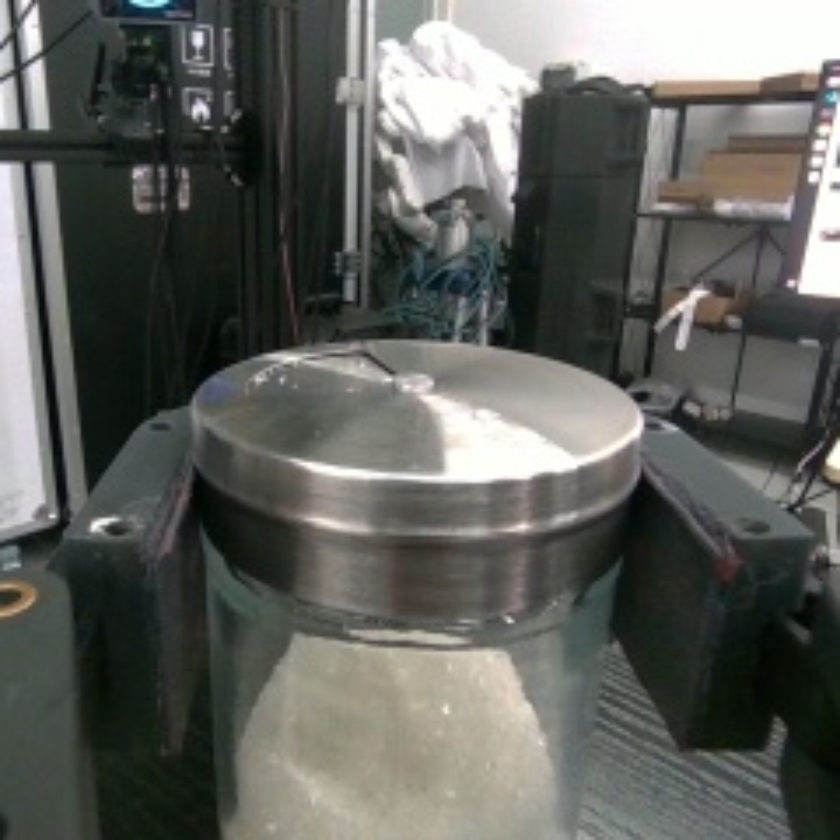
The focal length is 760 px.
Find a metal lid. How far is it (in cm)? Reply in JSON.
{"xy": [418, 467], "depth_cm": 7.2}
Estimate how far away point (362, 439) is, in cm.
7.7
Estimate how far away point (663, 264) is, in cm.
288.9
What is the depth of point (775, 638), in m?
0.071
